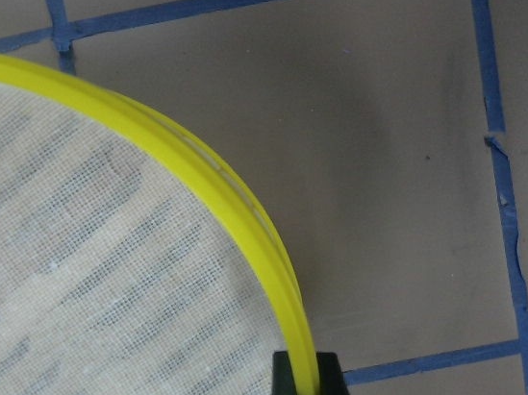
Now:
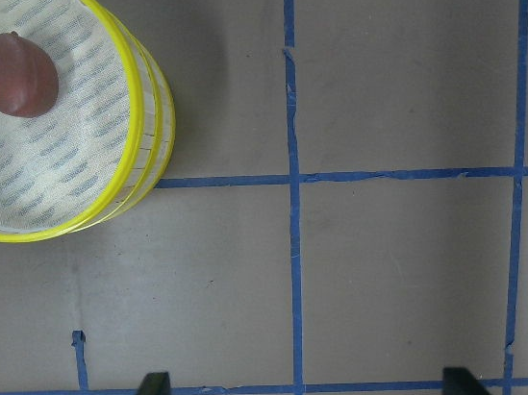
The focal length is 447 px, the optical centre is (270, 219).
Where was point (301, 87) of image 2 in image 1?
[524, 195]
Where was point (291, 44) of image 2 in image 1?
[500, 127]
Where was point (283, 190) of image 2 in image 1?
[511, 365]
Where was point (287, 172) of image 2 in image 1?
[514, 336]
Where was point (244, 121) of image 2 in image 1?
[434, 265]
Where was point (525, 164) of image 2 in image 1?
out of view
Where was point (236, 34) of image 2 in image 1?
[403, 124]
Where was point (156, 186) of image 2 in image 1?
hidden
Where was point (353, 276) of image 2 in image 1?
out of view
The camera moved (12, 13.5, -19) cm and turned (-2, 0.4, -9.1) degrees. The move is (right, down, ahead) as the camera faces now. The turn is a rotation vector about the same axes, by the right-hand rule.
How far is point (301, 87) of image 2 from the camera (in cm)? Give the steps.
Match in image 1: (524, 195)
Lens distortion: small
With the camera's turn undone = (524, 195) rotated by (2, -0.4, 9.1) degrees = (522, 220)
Disparity in x = 522 − 301 = 221 px
Pixels from centre = 522 − 270 = 252 px
Depth = (focal length × move right − pixels from centre × move ahead) ÷ disparity = (447 × 12 − 252 × (-19)) ÷ 221 = (5364 − (-4788)) ÷ 221 = 10152 ÷ 221 = 45.9 cm
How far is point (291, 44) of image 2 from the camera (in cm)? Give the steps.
Match in image 1: (500, 127)
Lens distortion: small
With the camera's turn undone = (500, 127) rotated by (2, -0.4, 9.1) degrees = (510, 149)
Disparity in x = 510 − 291 = 219 px
Pixels from centre = 510 − 270 = 240 px
Depth = (focal length × move right − pixels from centre × move ahead) ÷ disparity = (447 × 12 − 240 × (-19)) ÷ 219 = (5364 − (-4560)) ÷ 219 = 9924 ÷ 219 = 45.3 cm
